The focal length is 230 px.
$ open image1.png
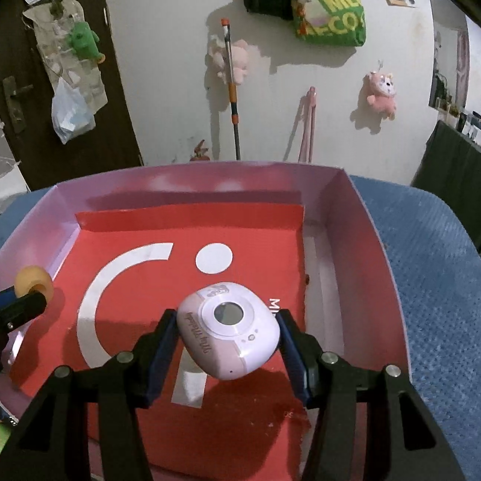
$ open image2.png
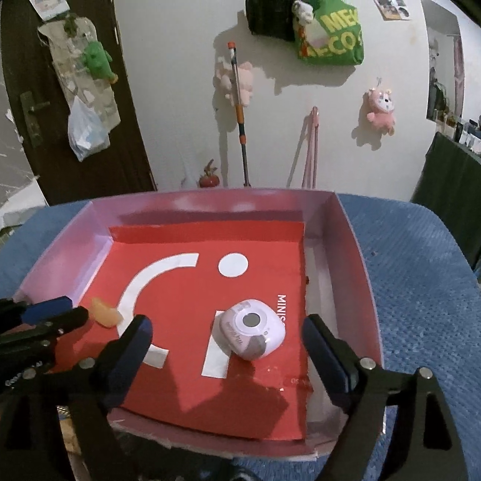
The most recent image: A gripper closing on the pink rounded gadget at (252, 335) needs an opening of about 4.5 cm.
